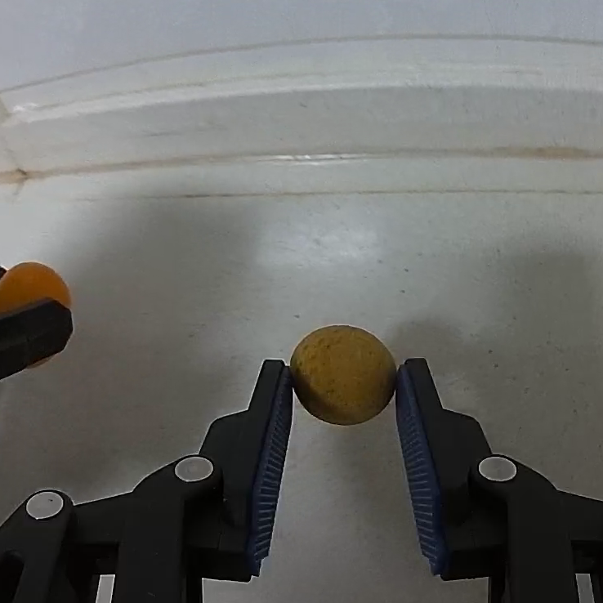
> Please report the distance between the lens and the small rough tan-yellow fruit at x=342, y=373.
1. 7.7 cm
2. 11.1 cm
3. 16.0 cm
2
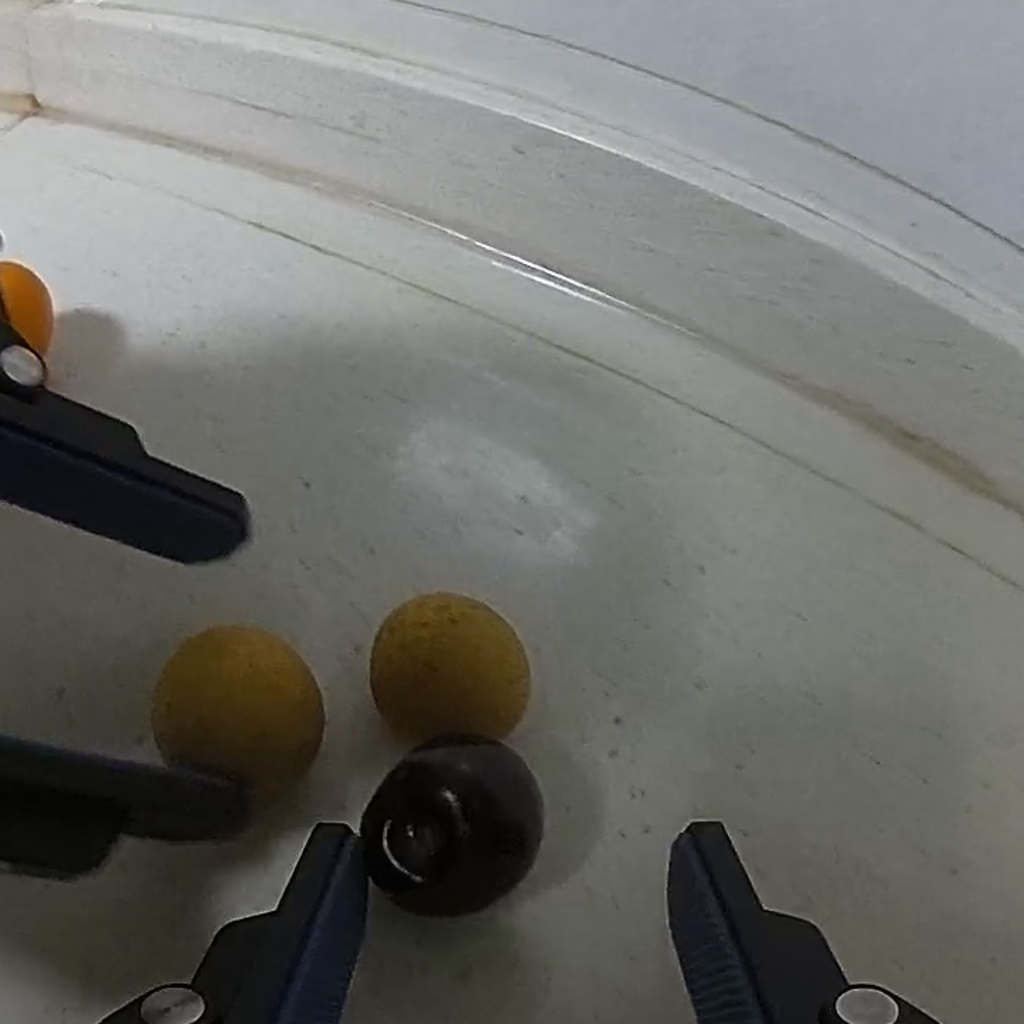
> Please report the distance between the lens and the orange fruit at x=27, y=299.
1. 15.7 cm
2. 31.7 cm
1
